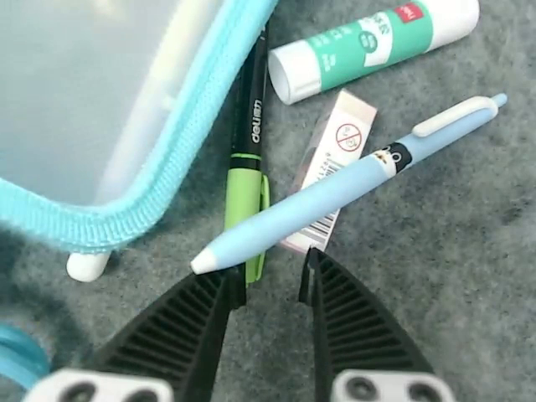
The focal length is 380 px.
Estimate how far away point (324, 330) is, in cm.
9.2
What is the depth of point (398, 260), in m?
0.14
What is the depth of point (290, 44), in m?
0.13
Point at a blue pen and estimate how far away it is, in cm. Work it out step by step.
Pixel: (335, 197)
Endpoints: (341, 168), (358, 198)
Size in pixels = √((358 - 341)² + (198 - 168)²) = 34 px
True size ≈ 1.1 cm
Depth = focal length × true size / size in pixels = 380 × 1.1 / 34 = 12.3 cm
